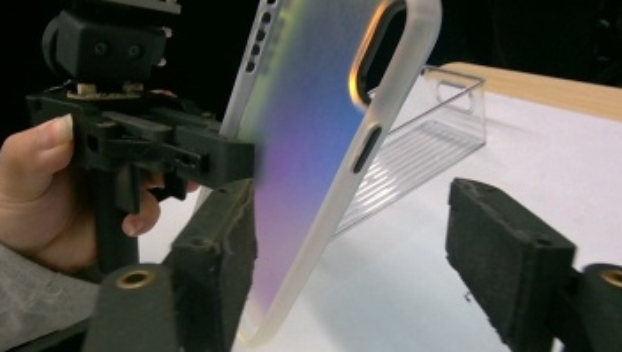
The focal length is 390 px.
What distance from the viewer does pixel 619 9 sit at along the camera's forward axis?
4.797 feet

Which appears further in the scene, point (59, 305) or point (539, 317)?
point (59, 305)

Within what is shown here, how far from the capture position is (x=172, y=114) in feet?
0.694

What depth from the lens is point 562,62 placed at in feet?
4.748

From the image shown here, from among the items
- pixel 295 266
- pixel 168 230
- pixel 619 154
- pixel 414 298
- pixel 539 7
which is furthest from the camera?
pixel 539 7

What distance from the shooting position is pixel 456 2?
1.345 meters

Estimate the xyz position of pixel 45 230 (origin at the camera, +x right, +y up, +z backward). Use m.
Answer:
(-0.155, -0.032, -0.224)

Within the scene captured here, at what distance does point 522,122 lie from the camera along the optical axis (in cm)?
41.9

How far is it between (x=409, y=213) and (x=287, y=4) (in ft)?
0.838

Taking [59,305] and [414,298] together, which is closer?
[59,305]

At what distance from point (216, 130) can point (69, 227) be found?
12.9 cm

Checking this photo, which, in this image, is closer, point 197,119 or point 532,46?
point 197,119

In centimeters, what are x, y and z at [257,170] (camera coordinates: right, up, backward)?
(-2.2, 0.2, -16.1)

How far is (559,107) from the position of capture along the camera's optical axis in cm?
44.3

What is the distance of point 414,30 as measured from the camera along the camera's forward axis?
0.306ft

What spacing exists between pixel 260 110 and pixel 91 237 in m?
0.159

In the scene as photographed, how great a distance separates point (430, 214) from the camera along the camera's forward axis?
1.139ft

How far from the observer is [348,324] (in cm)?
28.1

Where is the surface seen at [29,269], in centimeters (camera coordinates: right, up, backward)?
(-16.3, -5.4, -22.2)

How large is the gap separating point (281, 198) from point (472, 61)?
1551mm

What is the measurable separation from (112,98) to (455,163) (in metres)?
0.320

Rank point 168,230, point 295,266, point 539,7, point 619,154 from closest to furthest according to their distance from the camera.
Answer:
1. point 295,266
2. point 619,154
3. point 168,230
4. point 539,7

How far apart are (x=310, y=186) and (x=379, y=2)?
0.062 metres
